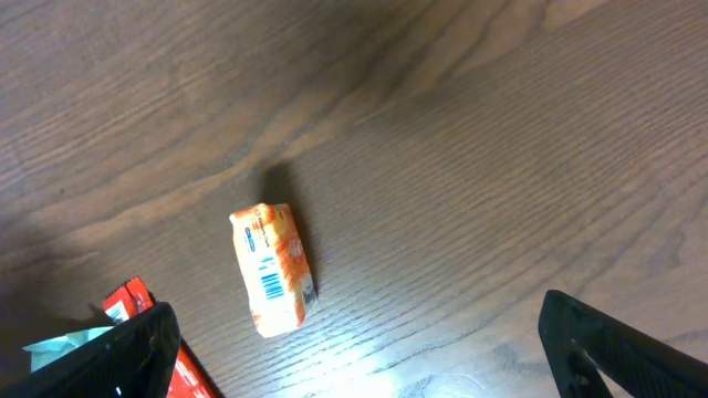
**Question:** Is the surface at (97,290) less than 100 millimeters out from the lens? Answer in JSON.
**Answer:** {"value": false}

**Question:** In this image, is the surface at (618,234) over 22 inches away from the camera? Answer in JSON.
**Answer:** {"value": false}

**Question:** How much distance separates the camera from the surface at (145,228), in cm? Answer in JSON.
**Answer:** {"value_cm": 26.8}

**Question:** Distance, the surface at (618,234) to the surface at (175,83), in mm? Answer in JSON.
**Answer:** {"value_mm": 333}

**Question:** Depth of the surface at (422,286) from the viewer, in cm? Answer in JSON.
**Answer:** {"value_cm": 25.0}

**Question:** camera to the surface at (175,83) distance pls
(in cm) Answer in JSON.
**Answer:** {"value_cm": 26.8}

